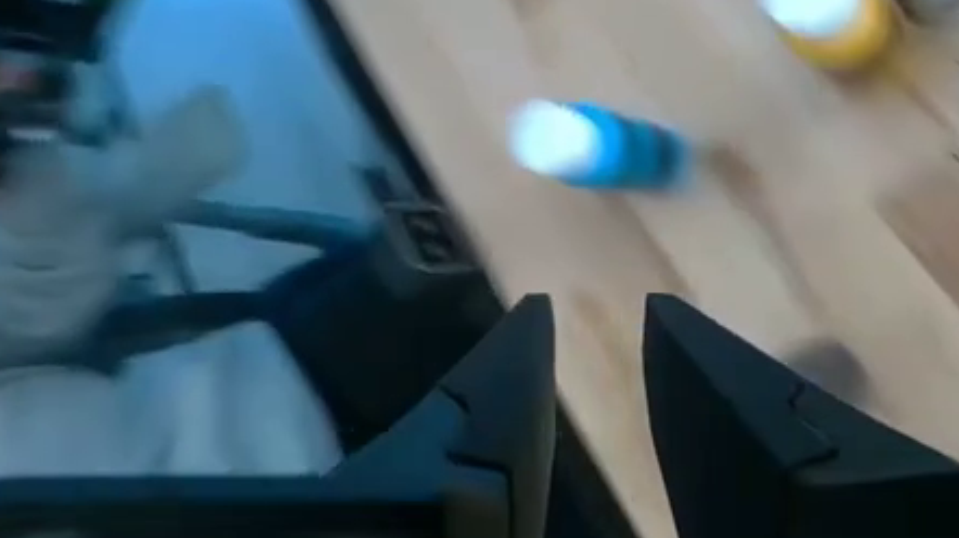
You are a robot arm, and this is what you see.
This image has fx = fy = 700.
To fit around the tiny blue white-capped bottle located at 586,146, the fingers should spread 3.3 cm.
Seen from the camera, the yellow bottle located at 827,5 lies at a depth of 21.1 cm.
